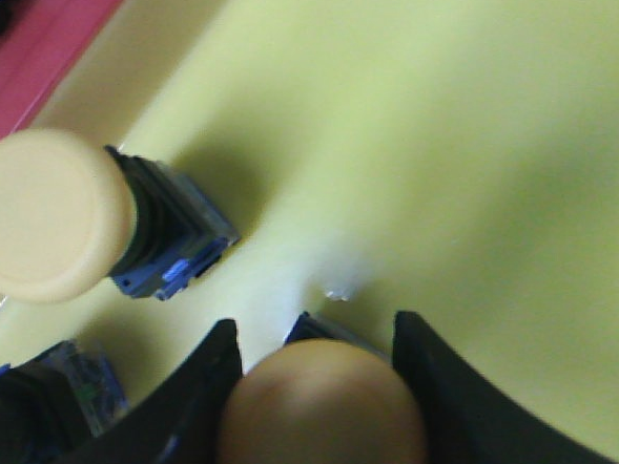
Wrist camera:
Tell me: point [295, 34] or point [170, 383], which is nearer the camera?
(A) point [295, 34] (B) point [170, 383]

B

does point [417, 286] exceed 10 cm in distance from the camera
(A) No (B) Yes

B

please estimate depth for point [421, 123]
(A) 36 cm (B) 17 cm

B

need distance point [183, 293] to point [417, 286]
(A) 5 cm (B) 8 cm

B

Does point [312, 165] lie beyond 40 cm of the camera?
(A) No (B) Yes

A

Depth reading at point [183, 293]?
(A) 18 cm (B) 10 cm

A

